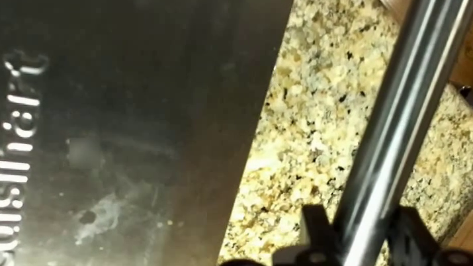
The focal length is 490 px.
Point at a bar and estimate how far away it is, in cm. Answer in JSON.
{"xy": [415, 93], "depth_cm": 14.6}
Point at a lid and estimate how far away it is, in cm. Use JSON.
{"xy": [66, 125], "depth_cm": 18.8}
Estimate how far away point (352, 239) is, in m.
0.159
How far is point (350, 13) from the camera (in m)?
0.412
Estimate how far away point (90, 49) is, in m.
0.182
